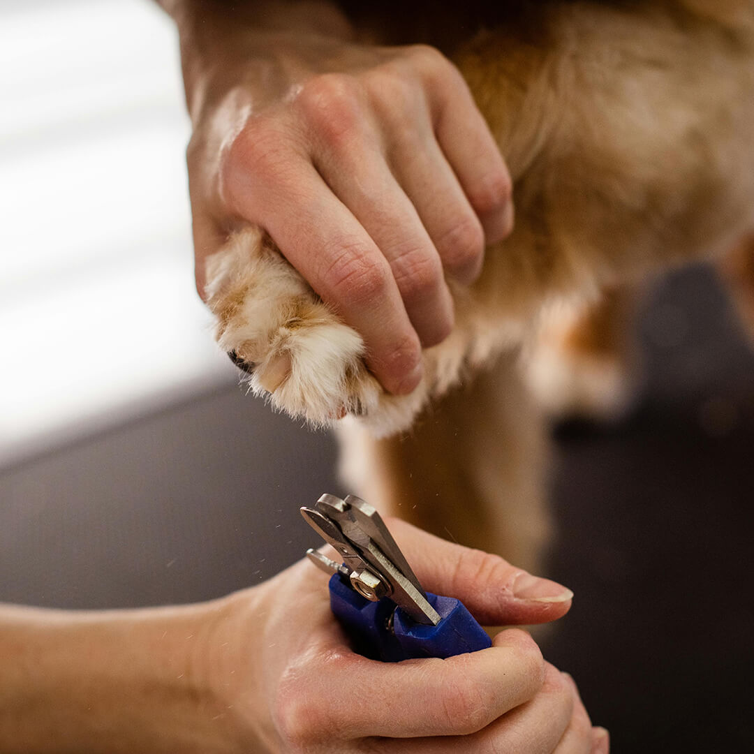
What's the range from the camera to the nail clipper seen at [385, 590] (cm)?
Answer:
35.4 centimetres
